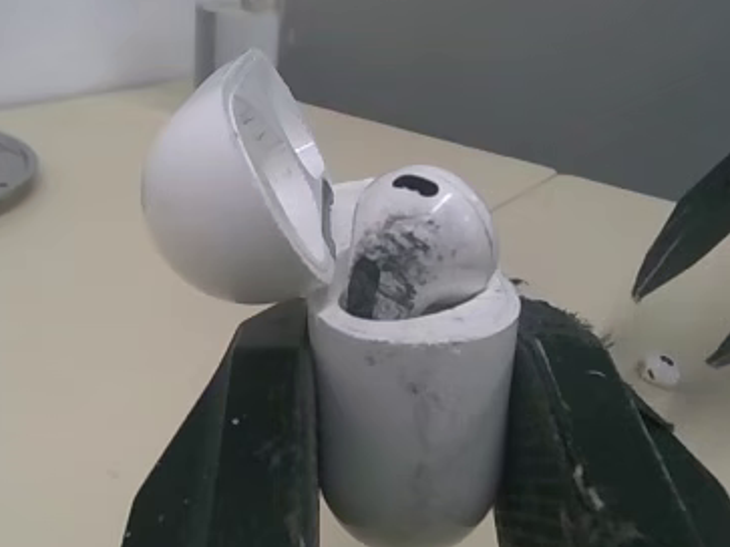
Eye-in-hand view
Tell me the distance from the camera to the loose earbud at pixel (x=660, y=369). Answer in a sentence.
Answer:
The loose earbud at pixel (x=660, y=369) appears at a camera distance of 338 millimetres.
Tell me the distance from the camera to the point at (x=192, y=153). Answer in a sentence.
Answer:
The point at (x=192, y=153) appears at a camera distance of 73 millimetres.
Tell me the distance from the camera to the point at (x=310, y=537). Answer in a sentence.
Answer:
The point at (x=310, y=537) appears at a camera distance of 62 millimetres.
Tell me the distance from the camera to the white earbud case at pixel (x=413, y=409). Answer in a sentence.
Answer:
The white earbud case at pixel (x=413, y=409) appears at a camera distance of 73 millimetres.
Tell me the distance from the camera to the point at (x=272, y=354). Answer in a sentence.
Answer:
The point at (x=272, y=354) appears at a camera distance of 75 millimetres.
Tell me the distance from the camera to the point at (x=523, y=369). Answer in a sentence.
Answer:
The point at (x=523, y=369) appears at a camera distance of 76 millimetres.
